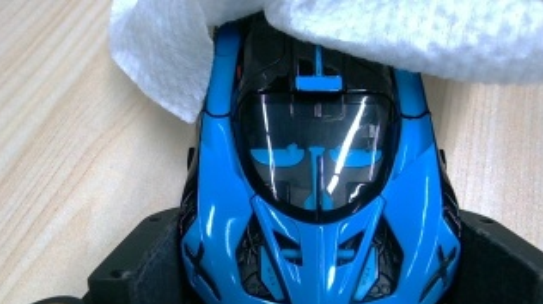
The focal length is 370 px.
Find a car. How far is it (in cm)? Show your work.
Position in the image: (320, 225)
Endpoints: (189, 176), (460, 232)
Apparent size = sqrt((460 - 189)^2 + (232 - 176)^2) = 277 px
Physical size: about 6.1 cm
Depth = focal length * physical size / apparent size = 370 * 6.1 / 277 = 8.1 cm
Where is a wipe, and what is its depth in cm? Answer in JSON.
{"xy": [469, 40], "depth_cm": 8.3}
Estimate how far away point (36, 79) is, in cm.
13.9
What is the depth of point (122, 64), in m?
0.127
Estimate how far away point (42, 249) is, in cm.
11.0
